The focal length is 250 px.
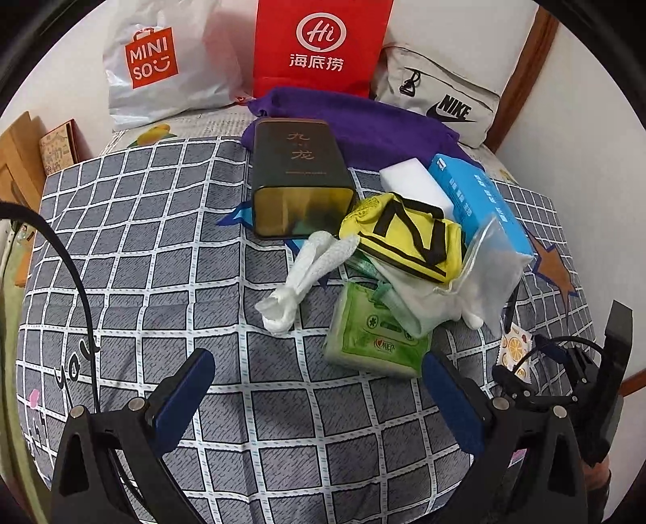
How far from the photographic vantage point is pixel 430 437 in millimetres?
148

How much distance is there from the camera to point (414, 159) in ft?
0.805

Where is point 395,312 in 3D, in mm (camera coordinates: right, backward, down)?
(51, -157, 21)

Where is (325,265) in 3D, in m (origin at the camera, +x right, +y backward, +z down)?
(0.005, -0.176, -0.010)

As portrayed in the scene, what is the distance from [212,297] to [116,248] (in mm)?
122

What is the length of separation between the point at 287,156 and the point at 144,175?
185 millimetres

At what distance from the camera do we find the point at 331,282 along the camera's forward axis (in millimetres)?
199

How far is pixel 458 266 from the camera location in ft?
0.563

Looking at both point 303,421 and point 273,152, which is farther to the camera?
point 273,152

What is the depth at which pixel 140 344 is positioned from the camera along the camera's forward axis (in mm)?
143

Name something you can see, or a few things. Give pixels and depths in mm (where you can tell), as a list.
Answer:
- purple towel (363, 121): 373 mm
- white sponge (416, 181): 233 mm
- MINISO bag (162, 65)
- white knotted cloth (303, 278): 174 mm
- grey Nike pouch (440, 93): 354 mm
- green tissue pack (372, 343): 158 mm

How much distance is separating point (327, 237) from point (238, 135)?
24.2 cm

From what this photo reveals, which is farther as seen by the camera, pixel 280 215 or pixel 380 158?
pixel 380 158

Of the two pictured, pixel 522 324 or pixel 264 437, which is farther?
pixel 522 324

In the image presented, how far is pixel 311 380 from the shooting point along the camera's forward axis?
0.520 ft

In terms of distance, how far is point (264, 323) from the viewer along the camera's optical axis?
15.6 centimetres

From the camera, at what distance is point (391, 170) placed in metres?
0.248

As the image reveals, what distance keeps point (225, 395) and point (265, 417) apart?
30 mm
